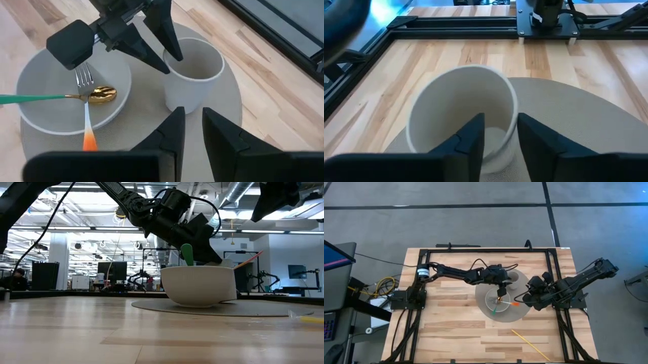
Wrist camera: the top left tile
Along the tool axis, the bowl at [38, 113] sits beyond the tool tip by 11.7 cm.
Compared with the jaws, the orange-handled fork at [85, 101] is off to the left.
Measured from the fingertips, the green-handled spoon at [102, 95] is 22.5 cm away.
